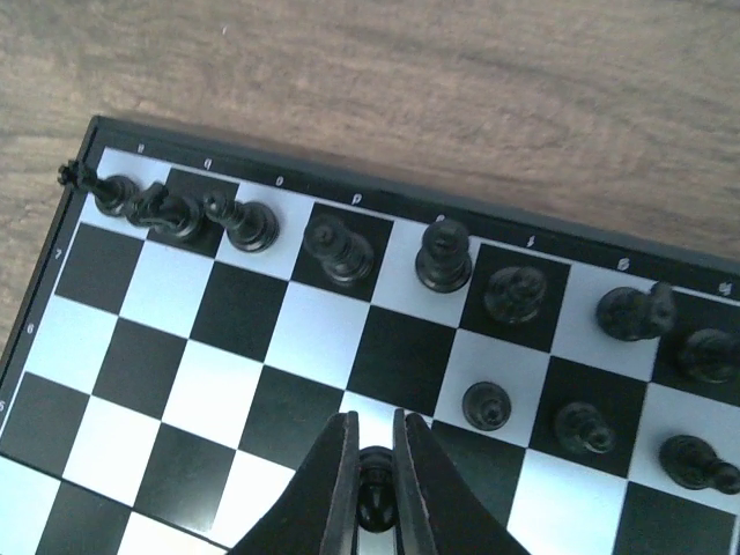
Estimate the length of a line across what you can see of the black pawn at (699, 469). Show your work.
Real size ~ 1.4 cm
Edges: (685, 487), (714, 451)
Size in the image = sqrt((714 - 685)**2 + (487 - 451)**2) = 46 px
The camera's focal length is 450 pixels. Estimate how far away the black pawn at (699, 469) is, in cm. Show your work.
Distance from the camera = focal length * real size / size in the image = 450 * 1.4 / 46 = 13.7 cm
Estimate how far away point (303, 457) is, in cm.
15.6
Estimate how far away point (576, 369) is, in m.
0.148
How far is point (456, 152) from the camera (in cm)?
18.3
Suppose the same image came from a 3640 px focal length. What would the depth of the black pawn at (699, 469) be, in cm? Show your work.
Distance from the camera = focal length * real size / size in the image = 3640 * 1.4 / 46 = 110.8 cm
